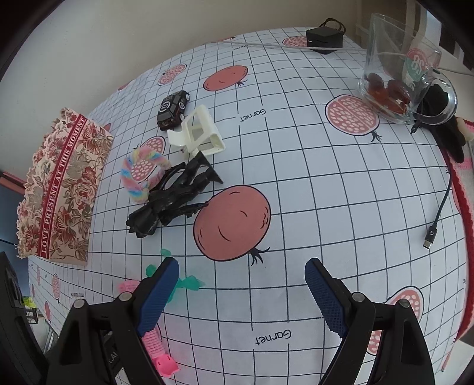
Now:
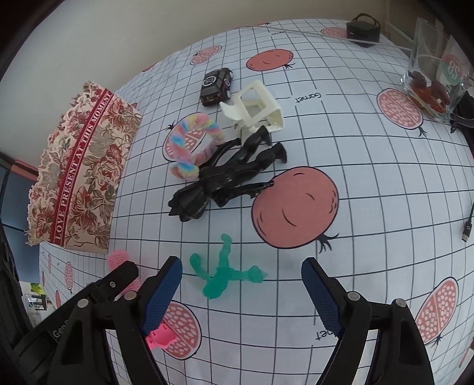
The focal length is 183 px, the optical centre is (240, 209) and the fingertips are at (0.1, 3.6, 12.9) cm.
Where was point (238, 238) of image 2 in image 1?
[183, 251]
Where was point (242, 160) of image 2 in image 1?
[183, 183]
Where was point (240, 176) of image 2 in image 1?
[181, 198]
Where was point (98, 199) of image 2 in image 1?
[76, 217]
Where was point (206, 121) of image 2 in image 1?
[149, 153]
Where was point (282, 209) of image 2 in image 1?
[218, 225]
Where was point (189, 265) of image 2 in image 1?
[145, 274]
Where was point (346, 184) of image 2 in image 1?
[279, 200]
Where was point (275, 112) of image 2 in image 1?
[212, 136]
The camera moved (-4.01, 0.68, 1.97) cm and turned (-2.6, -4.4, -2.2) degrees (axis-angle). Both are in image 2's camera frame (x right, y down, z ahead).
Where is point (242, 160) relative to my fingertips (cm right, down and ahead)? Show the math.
In image 1: (183, 183)
Lens distortion: small
Corrected for the turn = (183, 183) rotated by (2.6, 4.4, 2.2) degrees = (199, 173)
Shift in x = 199 − 242 = -43 px
Pixels from centre = 199 − 240 = -41 px
Depth = (focal length × move right − pixels from centre × move ahead) ÷ shift = (183 × (-4.01) − (-41) × 1.97) ÷ (-43) = (-733.83 − (-80.77)) ÷ (-43) = -653.06 ÷ (-43) = 15.2 cm
Right of the camera = (x − centre x) × depth ÷ focal length = (242 − 240) × 15.2 ÷ 183 = 0.2 cm
Down from the camera = (y − centre y) × depth ÷ focal length = (160 − 209) × 15.2 ÷ 183 = -4.1 cm
From the fingertips = (right, down, depth) − fingertips = (0.2, -4.1, 15.2) − (0.1, 3.6, 12.9) = (0.1, -7.7, 2.3) cm
Would closing now pinch that exact spot? no
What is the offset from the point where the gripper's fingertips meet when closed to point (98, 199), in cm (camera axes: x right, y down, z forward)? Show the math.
In image 1: (76, 217)
Lens distortion: too large to triangulate
Estimated depth ≈ 18.8 cm
Right of the camera ≈ -18.7 cm
Down from the camera ≈ -1.3 cm
From the fingertips = (right, down, depth) − fingertips = (-18.7, -1.3, 18.8) − (0.1, 3.6, 12.9) = (-18.8, -4.9, 5.9) cm
Would closing now pinch that exact spot? no
